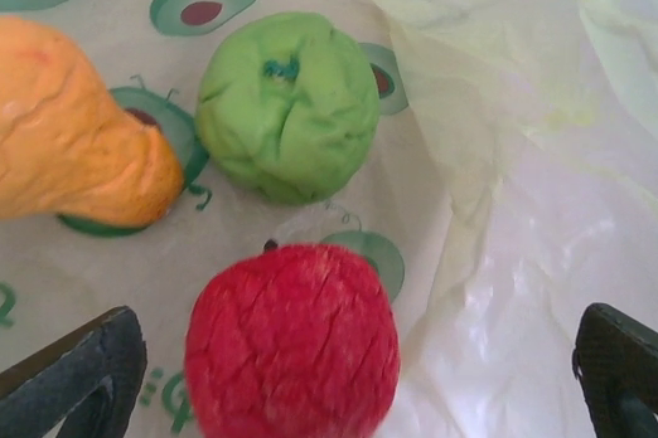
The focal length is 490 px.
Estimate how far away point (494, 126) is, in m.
0.258
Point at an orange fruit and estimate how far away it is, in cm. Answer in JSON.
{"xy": [49, 139], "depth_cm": 13.9}
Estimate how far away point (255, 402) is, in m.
0.120
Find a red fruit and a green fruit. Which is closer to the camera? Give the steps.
Red fruit: at (293, 353), depth: about 12.4 cm
Green fruit: at (288, 107), depth: about 16.0 cm
Depths: 12.4 < 16.0
Closer: red fruit
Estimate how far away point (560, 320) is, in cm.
21.9
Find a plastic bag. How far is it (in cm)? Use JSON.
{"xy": [547, 25], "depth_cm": 30.6}
